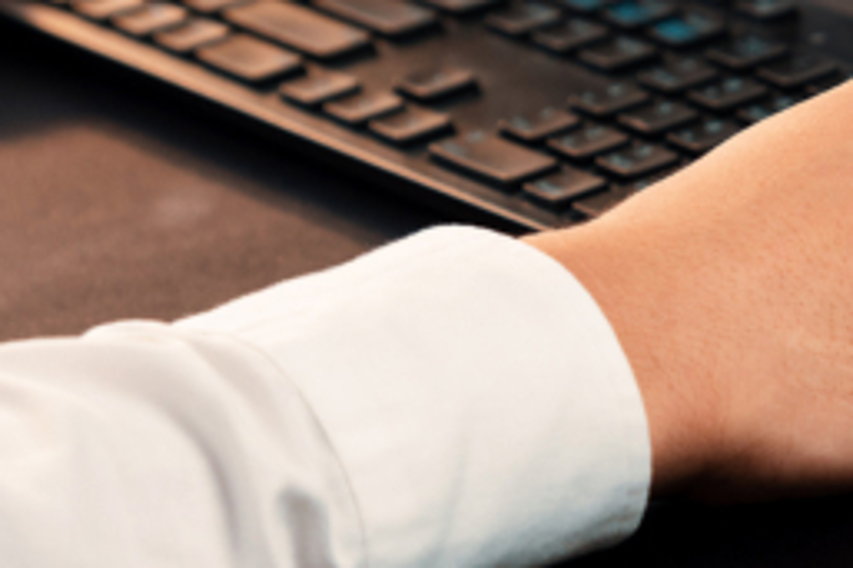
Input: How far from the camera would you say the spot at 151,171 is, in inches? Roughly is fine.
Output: The spot at 151,171 sits about 33 in away.
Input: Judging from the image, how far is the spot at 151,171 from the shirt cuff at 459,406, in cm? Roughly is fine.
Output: I get 17 cm.
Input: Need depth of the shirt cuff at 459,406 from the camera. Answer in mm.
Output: 690 mm or so.
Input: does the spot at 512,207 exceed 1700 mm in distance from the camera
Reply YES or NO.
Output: NO.
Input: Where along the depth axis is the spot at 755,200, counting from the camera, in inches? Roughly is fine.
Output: 29 in or so.
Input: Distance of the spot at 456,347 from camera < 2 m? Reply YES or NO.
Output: YES.
